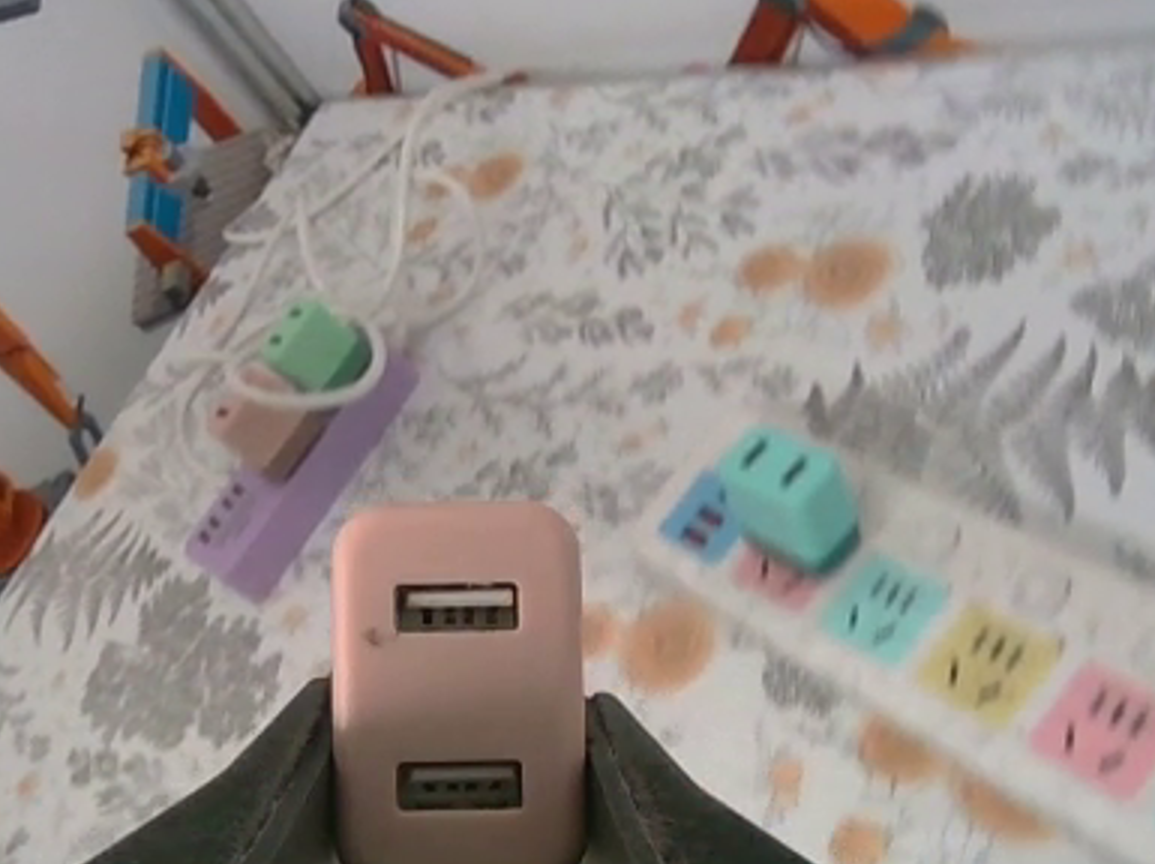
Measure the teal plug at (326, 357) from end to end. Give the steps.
Physical size ≈ 5.1 cm
Endpoints: (279, 326), (359, 379)
Size in the image = √((359 - 279)² + (379 - 326)²) = 96 px
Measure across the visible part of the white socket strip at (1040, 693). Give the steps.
Physical size ≈ 8.1 cm
Endpoints: (998, 787), (1099, 566)
Size in the image = √((1099 - 998)² + (787 - 566)²) = 243 px
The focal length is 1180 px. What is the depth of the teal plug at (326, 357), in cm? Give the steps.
Depth = focal length · physical size / size in the image = 1180 · 5.1 / 96 = 62.7 cm
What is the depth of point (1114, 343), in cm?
45.0
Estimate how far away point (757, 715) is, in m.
0.453
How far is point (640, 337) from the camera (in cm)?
58.7
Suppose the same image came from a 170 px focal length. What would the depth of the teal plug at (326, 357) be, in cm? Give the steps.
Depth = focal length · physical size / size in the image = 170 · 5.1 / 96 = 9.0 cm
